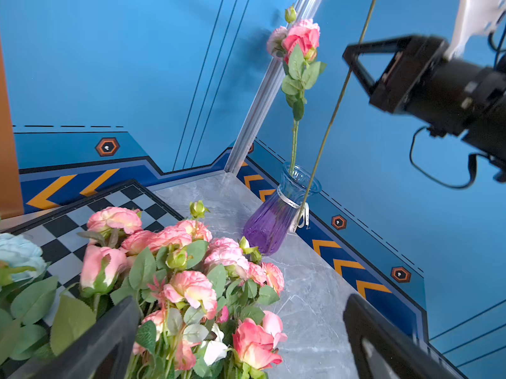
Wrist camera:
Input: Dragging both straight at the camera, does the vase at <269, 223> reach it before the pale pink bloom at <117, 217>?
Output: no
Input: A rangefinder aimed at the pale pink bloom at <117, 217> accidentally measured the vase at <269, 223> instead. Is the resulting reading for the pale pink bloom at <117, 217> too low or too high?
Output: too high
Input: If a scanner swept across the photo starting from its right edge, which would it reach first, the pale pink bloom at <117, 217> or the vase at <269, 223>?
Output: the vase
